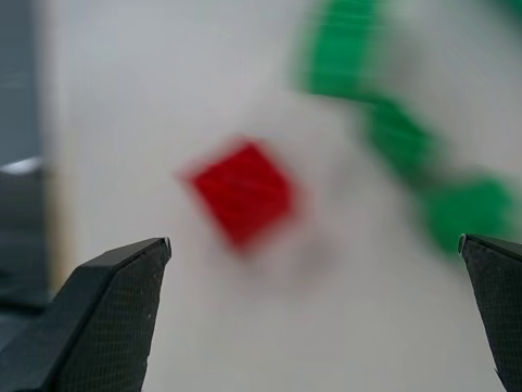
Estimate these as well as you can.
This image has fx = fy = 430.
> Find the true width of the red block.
about 3.0 centimeters
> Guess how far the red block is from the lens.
about 15.8 centimeters
